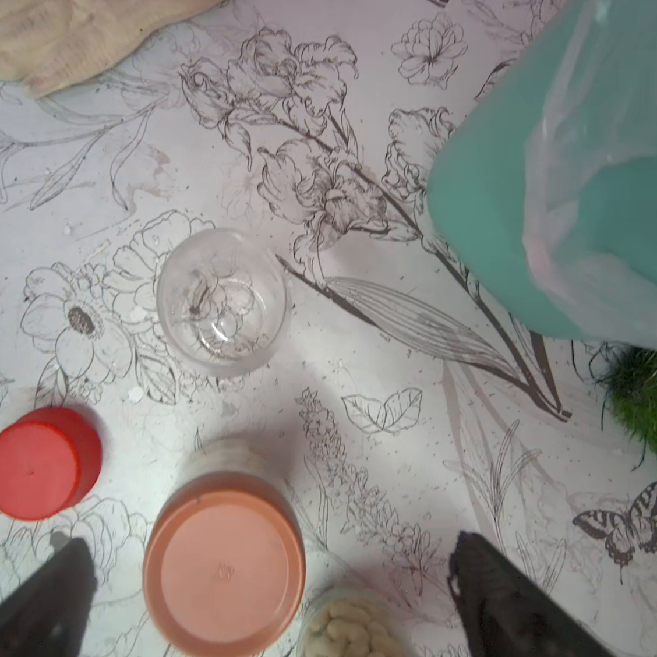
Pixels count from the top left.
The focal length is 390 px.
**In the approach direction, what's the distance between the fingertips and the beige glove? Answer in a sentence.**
The gripper's remaining advance to be level with the beige glove is 11.5 inches.

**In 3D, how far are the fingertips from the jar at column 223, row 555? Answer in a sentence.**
The gap from the gripper tips to the jar at column 223, row 555 is around 4.6 inches.

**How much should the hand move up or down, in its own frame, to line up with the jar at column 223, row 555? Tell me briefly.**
Go 3.6 inches down.

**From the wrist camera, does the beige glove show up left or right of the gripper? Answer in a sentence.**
To line up with the beige glove, the gripper must shift left.

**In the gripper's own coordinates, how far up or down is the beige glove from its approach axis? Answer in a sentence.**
In the wrist view, the vertical jog that puts the tool tip in line with the beige glove is 5.6 inches up.

